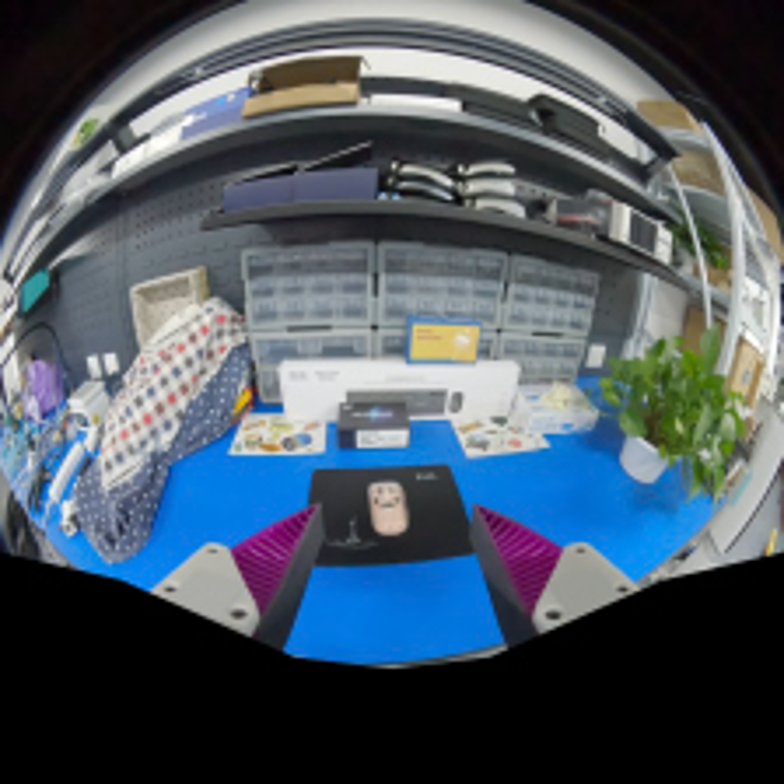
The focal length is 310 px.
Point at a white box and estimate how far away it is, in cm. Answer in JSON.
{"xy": [313, 386], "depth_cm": 64.8}
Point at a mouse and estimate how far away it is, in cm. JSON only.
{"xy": [386, 498], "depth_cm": 48.4}
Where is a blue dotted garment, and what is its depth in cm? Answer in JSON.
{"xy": [211, 414], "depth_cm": 57.9}
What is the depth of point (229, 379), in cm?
61.9
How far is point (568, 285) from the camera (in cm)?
63.8
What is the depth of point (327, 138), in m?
0.558
